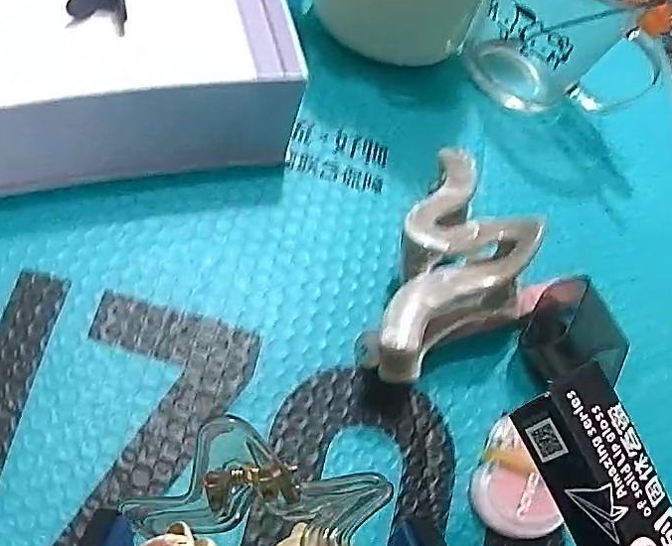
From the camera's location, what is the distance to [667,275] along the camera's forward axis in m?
0.340

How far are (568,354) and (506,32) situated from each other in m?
0.187

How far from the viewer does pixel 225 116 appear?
261mm

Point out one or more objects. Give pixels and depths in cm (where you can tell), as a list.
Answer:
- clear star-shaped keychain [310, 539]
- open white box [62, 23]: 31.3 cm
- glass mug [559, 33]

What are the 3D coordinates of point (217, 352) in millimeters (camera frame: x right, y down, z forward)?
(-49, 33, 247)

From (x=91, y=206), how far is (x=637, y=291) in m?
0.297

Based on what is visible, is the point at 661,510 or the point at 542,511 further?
the point at 542,511

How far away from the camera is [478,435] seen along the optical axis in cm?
26.1

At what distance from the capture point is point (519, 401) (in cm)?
27.4

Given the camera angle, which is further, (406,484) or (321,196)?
(321,196)

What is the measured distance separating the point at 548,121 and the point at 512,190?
77mm

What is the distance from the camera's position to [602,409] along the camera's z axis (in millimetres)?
156

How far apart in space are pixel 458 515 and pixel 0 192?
0.253 m

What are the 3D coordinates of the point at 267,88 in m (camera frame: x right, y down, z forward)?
(-0.027, -0.080, 0.254)

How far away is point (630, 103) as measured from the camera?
41.2 cm

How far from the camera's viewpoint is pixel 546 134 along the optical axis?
0.368 metres

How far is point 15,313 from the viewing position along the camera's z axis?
0.233 meters

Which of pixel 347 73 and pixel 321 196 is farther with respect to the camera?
pixel 347 73
